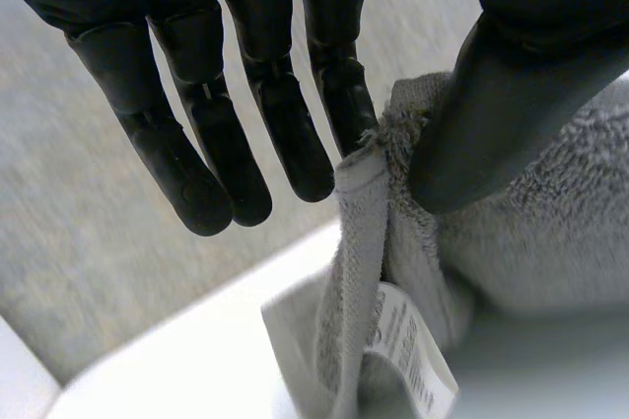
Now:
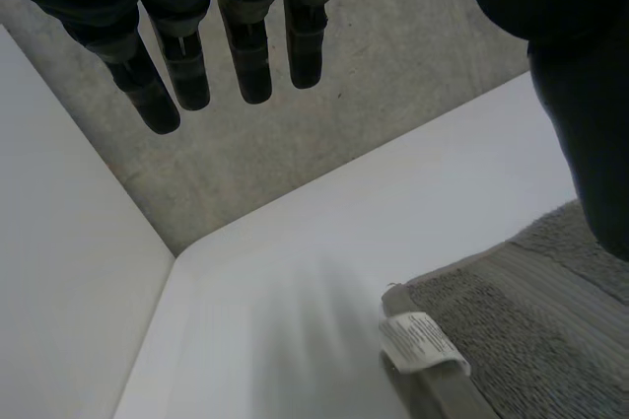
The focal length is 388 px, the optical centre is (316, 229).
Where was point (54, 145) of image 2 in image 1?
out of view
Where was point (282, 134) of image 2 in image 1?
[184, 245]
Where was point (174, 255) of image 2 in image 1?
[62, 385]
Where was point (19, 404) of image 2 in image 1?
out of view
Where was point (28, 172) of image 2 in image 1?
out of view
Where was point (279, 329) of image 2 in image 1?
out of view
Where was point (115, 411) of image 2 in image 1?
out of view
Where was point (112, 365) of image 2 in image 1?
out of view
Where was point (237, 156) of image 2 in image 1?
[136, 270]
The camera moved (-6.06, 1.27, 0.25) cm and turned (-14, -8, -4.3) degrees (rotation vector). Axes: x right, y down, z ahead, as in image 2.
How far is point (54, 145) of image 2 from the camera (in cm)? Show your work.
In image 1: out of view, so can't triangulate
Estimated depth ≈ 46.1 cm
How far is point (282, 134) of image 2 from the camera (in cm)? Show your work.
In image 1: (184, 245)
Lens distortion: small
With the camera's turn undone = (184, 245) rotated by (14, 8, 4.3) degrees = (243, 142)
Disparity in x = 243 − 282 = -39 px
Pixels from centre = 243 − 316 = -73 px
Depth = (focal length × move right − pixels from centre × move ahead) ÷ disparity = (388 × (-6.06) − (-73) × 0.25) ÷ (-39) = (-2351.28 − (-18.25)) ÷ (-39) = -2333.03 ÷ (-39) = 59.8 cm
